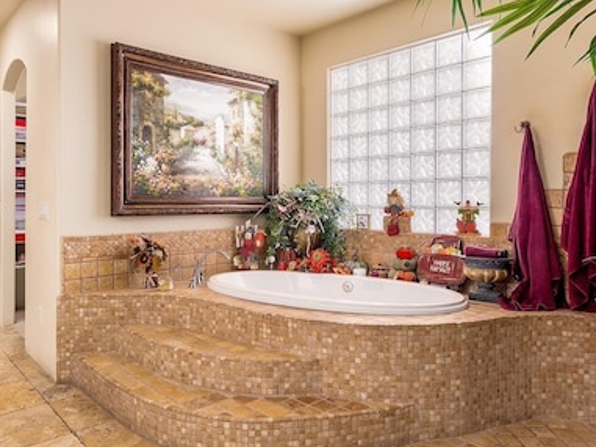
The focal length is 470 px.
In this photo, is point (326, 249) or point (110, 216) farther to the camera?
point (326, 249)

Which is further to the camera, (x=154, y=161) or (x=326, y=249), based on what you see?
(x=326, y=249)

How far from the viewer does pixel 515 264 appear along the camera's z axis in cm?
292

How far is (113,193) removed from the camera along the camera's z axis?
2997 millimetres

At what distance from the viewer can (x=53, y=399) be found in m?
2.70

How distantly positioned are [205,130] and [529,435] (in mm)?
2777

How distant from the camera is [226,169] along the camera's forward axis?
145 inches

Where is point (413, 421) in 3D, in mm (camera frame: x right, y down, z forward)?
(546, 945, 2312)

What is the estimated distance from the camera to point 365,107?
389 centimetres

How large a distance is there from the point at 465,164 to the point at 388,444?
6.34ft

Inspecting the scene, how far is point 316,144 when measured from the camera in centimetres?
420

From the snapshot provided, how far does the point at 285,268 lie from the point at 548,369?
1869 mm

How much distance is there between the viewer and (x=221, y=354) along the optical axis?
8.14 ft

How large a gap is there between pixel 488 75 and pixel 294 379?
231 cm

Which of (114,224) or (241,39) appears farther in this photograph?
(241,39)

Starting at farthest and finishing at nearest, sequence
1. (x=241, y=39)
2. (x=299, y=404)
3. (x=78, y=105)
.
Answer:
1. (x=241, y=39)
2. (x=78, y=105)
3. (x=299, y=404)

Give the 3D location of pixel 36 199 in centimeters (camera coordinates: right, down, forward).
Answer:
(-182, -17, 314)

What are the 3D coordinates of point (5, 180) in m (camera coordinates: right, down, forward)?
(-2.60, -0.38, 3.97)

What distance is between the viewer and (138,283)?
10.2 ft

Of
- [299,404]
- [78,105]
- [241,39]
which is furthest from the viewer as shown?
[241,39]

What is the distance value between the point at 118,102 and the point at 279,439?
2.25 meters

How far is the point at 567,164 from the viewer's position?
276 cm

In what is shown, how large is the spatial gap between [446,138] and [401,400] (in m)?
1.91
